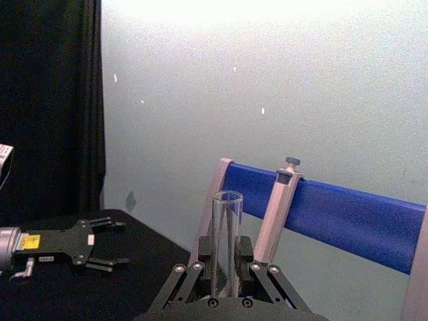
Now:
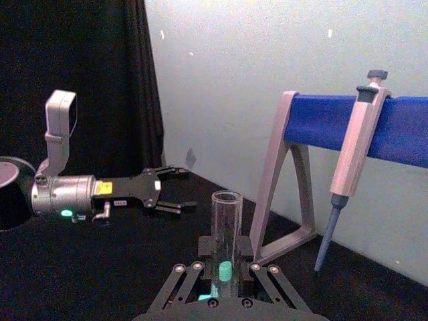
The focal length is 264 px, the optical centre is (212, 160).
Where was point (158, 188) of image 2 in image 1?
[91, 242]
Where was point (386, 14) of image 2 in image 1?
[304, 106]
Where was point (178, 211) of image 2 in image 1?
[110, 269]
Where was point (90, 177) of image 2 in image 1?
[15, 229]
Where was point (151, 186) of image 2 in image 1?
[83, 241]
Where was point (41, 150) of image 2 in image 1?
out of view
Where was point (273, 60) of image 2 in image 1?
[215, 123]
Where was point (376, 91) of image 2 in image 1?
[291, 175]
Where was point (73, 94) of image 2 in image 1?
[10, 148]
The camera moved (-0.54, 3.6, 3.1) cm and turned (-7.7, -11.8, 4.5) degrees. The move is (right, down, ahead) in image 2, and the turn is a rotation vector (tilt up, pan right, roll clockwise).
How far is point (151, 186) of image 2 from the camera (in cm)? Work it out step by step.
Same point in image 1: (83, 241)
Lens distortion: small
Corrected for the turn = (83, 241) rotated by (7.7, 11.8, -4.5) degrees = (152, 206)
Shift in y = 206 − 186 = 20 px
Pixels from centre = 206 − 160 = 46 px
Depth = (focal length × move down − pixels from centre × move ahead) ÷ shift = (264 × 3.6 − 46 × 3.1) ÷ 20 = (950.4 − 142.6) ÷ 20 = 807.8 ÷ 20 = 40.4 cm
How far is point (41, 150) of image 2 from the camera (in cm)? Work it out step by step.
Same point in image 1: out of view, so can't triangulate
Depth by eye ≈ 84.9 cm
